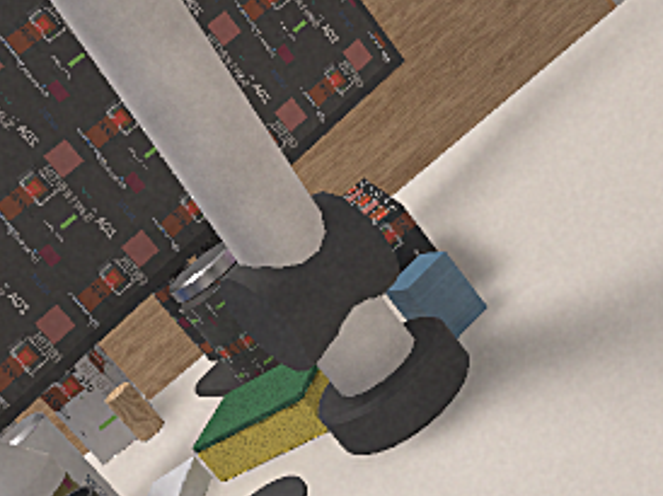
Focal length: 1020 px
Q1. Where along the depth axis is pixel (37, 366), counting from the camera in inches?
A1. 34.9

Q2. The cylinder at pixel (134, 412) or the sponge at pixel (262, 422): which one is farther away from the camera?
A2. cylinder

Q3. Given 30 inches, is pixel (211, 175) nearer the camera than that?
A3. yes

